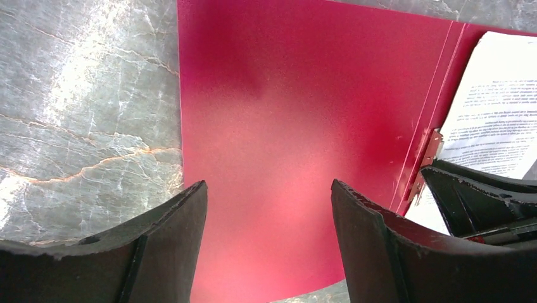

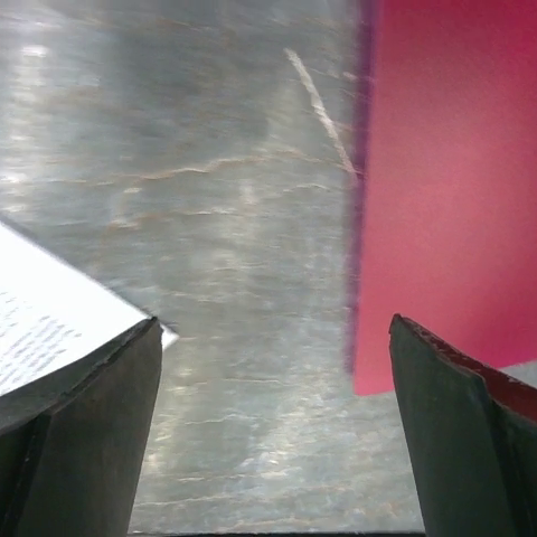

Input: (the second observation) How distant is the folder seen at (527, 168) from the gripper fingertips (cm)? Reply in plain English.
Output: 18 cm, roughly.
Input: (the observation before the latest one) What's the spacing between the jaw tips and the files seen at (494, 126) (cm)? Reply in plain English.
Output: 34 cm in a straight line.
